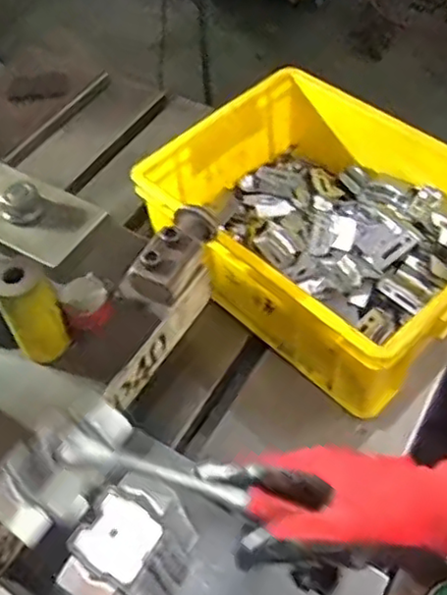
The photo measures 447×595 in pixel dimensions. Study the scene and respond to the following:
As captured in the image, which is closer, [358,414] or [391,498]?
[391,498]

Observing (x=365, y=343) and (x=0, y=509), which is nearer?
(x=0, y=509)

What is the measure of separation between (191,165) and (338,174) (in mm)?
190

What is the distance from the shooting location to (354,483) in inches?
15.33

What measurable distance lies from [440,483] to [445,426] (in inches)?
56.48

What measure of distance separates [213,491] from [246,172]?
49.4cm

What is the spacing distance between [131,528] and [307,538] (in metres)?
0.161

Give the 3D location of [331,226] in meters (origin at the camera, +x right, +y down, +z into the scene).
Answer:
(0.111, -0.075, 0.674)

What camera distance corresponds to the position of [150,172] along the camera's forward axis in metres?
0.704

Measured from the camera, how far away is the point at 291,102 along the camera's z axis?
815 mm

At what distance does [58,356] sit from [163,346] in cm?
9.6

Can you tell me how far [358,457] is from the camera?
0.401m

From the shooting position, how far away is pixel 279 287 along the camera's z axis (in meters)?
0.603

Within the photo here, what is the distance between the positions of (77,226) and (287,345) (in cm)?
24.4

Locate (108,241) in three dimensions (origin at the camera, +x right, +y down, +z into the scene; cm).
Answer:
(-11.1, -5.6, 62.8)

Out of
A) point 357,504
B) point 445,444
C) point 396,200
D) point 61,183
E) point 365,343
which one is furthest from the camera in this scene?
point 445,444

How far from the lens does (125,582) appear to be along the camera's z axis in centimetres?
46.8

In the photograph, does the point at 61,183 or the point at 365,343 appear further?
the point at 61,183

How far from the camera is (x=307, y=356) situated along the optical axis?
671 millimetres

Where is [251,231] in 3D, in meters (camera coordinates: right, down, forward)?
(0.032, -0.076, 0.732)

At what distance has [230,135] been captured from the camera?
2.499 ft

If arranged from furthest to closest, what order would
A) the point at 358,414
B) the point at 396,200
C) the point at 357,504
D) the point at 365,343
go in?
the point at 396,200 > the point at 358,414 > the point at 365,343 > the point at 357,504

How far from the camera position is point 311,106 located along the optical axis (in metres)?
0.799
